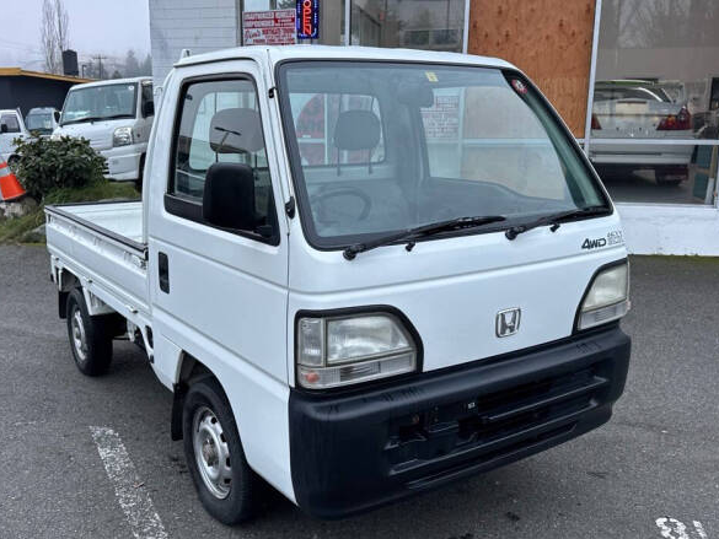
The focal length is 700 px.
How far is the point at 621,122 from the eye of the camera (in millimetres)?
8828

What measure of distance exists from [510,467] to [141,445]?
210 cm

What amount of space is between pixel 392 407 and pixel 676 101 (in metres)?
7.80

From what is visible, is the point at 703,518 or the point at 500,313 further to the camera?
the point at 703,518

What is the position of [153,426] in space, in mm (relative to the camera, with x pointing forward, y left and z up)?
(4305, 1289, -982)

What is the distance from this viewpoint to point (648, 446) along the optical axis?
410cm

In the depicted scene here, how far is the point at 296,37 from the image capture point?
361 inches

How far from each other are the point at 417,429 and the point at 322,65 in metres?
1.53

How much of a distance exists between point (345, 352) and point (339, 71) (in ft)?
4.10

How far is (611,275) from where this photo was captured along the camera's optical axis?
10.6 ft

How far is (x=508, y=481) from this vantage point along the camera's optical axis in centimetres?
368

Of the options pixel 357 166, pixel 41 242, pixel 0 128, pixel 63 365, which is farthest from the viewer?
pixel 0 128

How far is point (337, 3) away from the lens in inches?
364

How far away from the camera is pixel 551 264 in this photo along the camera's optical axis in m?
2.96

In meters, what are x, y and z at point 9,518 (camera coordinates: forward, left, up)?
(3.27, 1.68, -1.20)

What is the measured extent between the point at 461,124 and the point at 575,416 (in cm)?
148

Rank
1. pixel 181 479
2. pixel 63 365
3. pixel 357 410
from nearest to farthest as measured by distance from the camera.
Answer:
pixel 357 410, pixel 181 479, pixel 63 365

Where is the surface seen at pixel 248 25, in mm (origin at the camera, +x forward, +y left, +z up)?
(9271, 1477, 3258)

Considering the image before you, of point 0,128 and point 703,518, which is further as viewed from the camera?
point 0,128

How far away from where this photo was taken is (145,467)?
12.4 ft

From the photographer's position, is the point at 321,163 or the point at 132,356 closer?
the point at 321,163

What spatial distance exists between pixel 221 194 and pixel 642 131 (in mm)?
7599

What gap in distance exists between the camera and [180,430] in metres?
3.51
